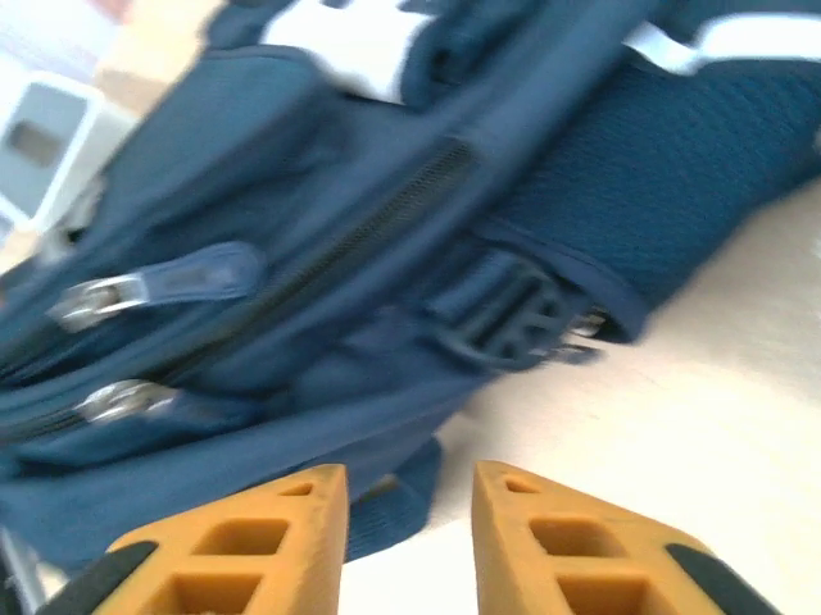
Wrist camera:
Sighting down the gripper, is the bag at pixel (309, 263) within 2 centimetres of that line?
no
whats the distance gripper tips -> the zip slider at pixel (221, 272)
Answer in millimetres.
71
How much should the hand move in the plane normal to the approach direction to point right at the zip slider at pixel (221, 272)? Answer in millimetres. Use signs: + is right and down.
(-48, -27)
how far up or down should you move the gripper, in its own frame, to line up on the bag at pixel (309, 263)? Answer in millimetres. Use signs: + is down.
-26
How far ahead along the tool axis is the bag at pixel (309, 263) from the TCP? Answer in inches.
2.1
